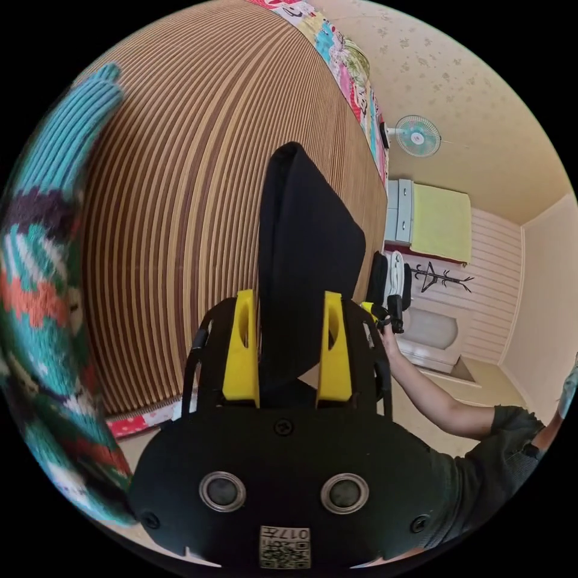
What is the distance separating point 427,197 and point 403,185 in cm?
44.8

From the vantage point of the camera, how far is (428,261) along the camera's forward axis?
7.213 feet

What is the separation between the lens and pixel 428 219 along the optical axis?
6.273ft

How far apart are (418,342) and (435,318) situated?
1.786 feet

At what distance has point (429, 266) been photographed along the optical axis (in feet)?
7.233

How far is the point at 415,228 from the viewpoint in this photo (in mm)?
2038

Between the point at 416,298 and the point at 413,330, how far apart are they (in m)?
0.587

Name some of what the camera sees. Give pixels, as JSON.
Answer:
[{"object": "patterned sheet", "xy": [348, 65]}, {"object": "striped mat", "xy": [181, 198]}, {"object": "pants", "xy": [303, 265]}]

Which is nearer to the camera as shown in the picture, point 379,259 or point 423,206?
point 379,259

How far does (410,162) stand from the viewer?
1.499 metres

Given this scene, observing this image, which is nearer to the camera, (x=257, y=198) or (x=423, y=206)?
(x=257, y=198)

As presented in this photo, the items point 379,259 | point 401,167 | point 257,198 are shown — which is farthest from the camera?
point 401,167

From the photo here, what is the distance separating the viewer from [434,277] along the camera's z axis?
2212 mm

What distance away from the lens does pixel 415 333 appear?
8.305 feet

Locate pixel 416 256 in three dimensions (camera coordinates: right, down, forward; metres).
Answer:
(2.070, -0.631, 2.321)

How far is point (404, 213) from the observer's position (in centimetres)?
201.7

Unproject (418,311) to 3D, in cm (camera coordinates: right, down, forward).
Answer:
(224.9, 31.4, 249.1)

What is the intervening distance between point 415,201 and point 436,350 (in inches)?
101.78
